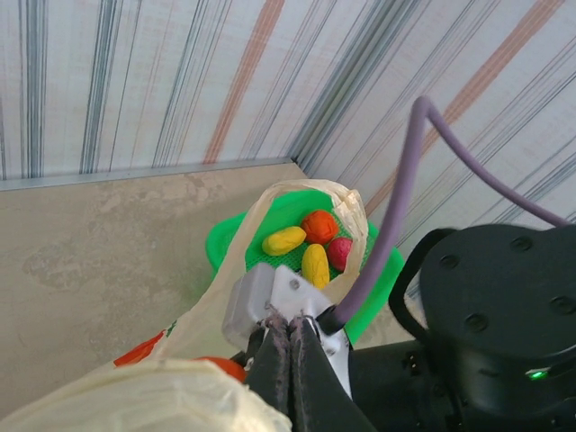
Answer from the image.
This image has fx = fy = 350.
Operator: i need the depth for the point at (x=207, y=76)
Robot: About 64.5 cm.
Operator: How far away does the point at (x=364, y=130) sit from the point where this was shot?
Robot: About 87.8 cm.
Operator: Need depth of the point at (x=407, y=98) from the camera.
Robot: About 79.1 cm.
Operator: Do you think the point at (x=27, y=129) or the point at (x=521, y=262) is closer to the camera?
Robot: The point at (x=521, y=262).
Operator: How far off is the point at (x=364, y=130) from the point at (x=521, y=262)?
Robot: About 79.4 cm.
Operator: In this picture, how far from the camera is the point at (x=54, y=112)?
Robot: About 52.7 cm.
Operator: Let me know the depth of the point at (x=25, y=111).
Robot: About 50.2 cm.
